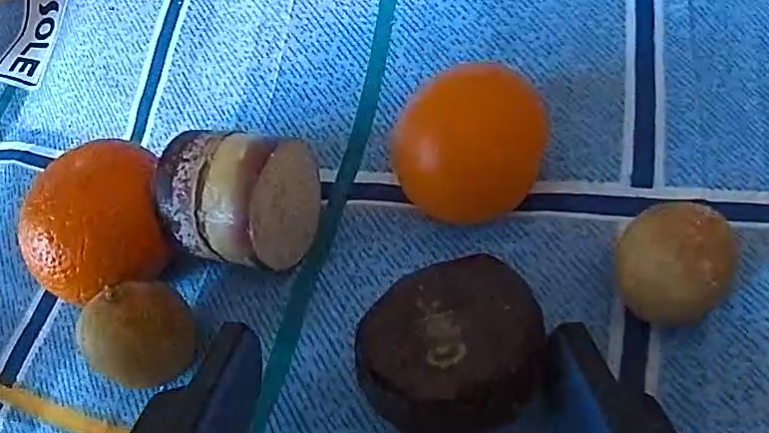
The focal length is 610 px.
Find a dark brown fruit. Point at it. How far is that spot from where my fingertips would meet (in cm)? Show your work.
Where the fingertips would meet: at (402, 345), depth ≈ 12.9 cm
Dark brown fruit: at (449, 346), depth ≈ 10.7 cm
Ahead = object depth - fingertip depth = 10.7 - 12.9 = -2.2 cm
Right of the fingertips ≈ 0.8 cm
Down from the fingertips ≈ -0.6 cm
Distance = sqrt(ahead^2 + right^2 + down^2) = sqrt((-2.2)^2 + 0.8^2 + (-0.6)^2) = 2.4 cm
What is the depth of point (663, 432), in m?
0.078
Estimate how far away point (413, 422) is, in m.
0.106
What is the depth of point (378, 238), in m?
0.152
